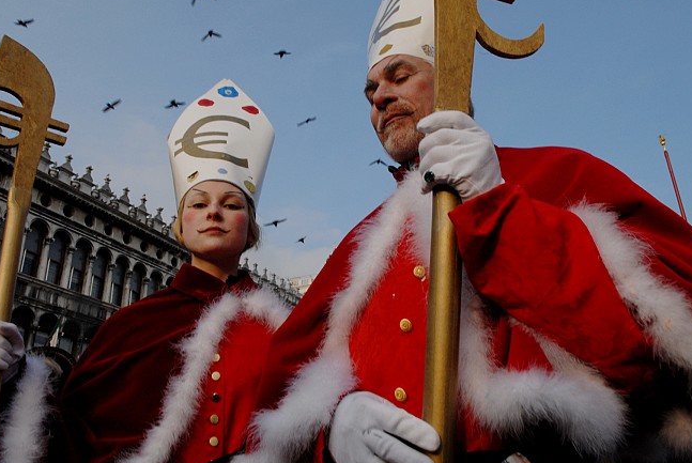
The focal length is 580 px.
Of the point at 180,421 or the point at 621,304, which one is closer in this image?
the point at 621,304

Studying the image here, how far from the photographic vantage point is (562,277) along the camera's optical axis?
4.79 ft

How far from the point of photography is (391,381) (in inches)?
69.7

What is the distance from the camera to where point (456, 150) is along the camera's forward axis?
1.67m

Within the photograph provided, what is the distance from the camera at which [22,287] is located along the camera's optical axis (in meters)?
22.2

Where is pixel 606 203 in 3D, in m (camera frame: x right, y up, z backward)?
(0.82, 0.09, -1.82)

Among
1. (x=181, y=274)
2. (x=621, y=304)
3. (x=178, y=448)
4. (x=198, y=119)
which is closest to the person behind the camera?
(x=621, y=304)

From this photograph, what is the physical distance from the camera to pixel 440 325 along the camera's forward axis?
61.9 inches

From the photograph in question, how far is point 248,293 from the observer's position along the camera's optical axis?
12.2 feet

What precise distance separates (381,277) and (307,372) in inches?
16.2

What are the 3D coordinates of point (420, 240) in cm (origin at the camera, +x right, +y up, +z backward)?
(25, -3, -194)

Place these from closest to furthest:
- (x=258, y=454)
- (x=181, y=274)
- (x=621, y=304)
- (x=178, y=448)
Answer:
(x=621, y=304) < (x=258, y=454) < (x=178, y=448) < (x=181, y=274)

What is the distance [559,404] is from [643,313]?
12.7 inches

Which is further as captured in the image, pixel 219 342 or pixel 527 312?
pixel 219 342

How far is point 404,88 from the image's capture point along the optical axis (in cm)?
250

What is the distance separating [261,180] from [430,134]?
110 inches

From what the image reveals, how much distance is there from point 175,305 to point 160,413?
2.50 ft

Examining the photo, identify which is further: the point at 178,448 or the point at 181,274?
the point at 181,274

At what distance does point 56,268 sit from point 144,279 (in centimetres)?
476

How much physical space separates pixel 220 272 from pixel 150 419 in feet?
3.51

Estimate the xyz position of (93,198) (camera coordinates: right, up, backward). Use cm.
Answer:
(-1138, 149, -2602)

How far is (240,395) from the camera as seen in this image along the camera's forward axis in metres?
3.22

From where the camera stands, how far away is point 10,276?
10.2 ft
